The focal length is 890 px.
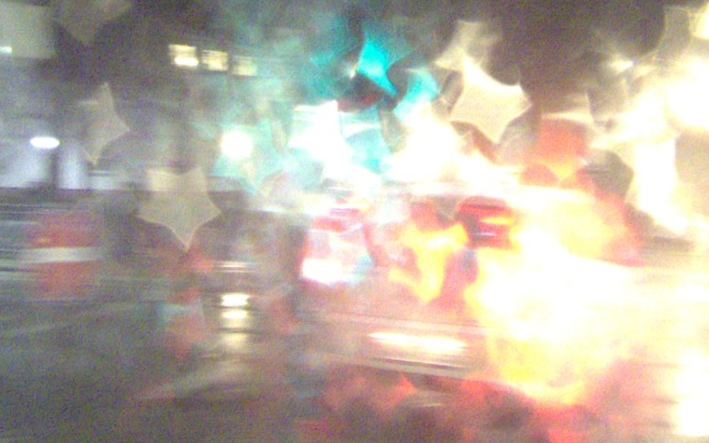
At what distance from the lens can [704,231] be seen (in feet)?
88.4

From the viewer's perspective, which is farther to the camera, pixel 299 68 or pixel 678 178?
pixel 678 178

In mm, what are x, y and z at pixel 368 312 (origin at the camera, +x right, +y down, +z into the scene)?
(61, 479, 4953)

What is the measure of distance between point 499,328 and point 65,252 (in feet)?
9.86

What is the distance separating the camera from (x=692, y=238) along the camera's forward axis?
22865mm

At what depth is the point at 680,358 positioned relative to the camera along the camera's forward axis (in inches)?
318

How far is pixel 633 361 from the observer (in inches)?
306

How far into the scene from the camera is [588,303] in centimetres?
574

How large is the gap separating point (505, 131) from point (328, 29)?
23.9 meters

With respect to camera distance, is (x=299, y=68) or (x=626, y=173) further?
(x=626, y=173)

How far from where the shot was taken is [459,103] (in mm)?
31428

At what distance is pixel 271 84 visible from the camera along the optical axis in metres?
13.5

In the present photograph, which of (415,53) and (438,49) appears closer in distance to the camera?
(415,53)

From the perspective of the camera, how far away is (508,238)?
4.83 m

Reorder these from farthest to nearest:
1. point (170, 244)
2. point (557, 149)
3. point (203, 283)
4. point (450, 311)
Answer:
point (557, 149)
point (170, 244)
point (203, 283)
point (450, 311)

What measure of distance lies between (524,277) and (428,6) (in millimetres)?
22113

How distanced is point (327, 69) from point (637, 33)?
20278mm

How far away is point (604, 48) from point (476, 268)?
22.3 metres

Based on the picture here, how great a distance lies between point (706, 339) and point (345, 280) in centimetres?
541

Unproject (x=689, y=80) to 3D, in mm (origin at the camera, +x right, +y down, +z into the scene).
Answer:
(9984, -4097, 27756)

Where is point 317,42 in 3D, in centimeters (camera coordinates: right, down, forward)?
(-59, -261, 1342)

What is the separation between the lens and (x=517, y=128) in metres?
35.9

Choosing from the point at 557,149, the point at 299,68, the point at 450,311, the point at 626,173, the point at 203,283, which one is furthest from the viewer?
the point at 557,149
